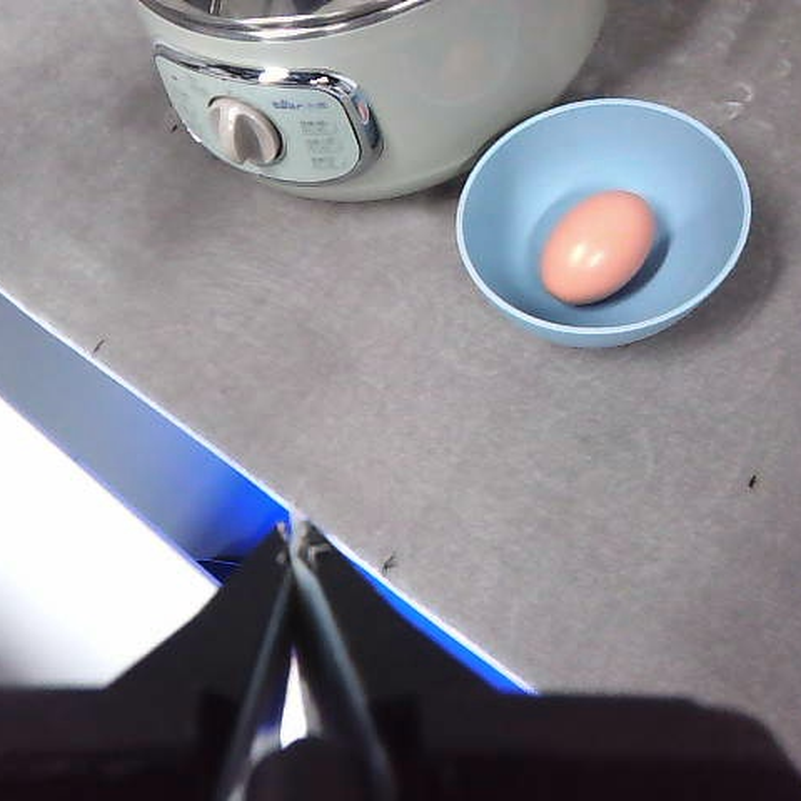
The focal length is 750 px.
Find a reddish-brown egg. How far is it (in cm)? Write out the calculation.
Location: (599, 246)
Opposite edges: (565, 214), (631, 280)
Span in pixels = √((631 - 565)² + (280 - 214)²) = 93 px
Real span ≈ 4.3 cm
Distance from the camera = focal length × real span / span in pixels = 750 × 4.3 / 93 = 34.7 cm
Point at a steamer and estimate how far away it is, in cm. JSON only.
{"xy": [418, 85], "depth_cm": 33.1}
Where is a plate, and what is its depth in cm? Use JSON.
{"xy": [501, 186], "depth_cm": 36.5}
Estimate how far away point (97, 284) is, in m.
0.469
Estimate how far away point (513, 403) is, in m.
0.370
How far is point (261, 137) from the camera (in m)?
0.356
